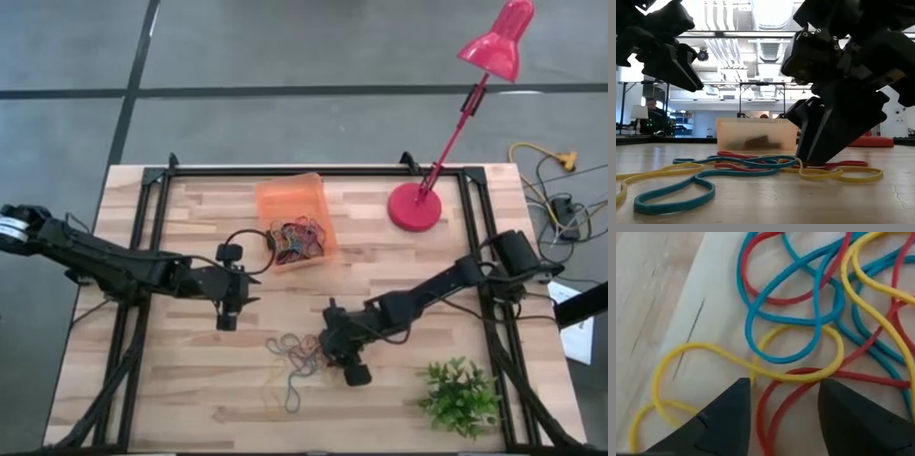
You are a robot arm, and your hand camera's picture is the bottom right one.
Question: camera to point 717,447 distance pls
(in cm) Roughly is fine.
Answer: 6 centimeters

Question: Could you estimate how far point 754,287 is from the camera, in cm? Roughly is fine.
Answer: 13 centimeters

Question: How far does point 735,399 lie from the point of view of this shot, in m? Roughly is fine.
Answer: 0.08 meters

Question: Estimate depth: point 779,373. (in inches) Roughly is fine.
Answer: 4 inches

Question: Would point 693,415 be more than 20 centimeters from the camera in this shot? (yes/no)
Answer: no

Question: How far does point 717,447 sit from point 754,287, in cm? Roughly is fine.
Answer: 8 centimeters

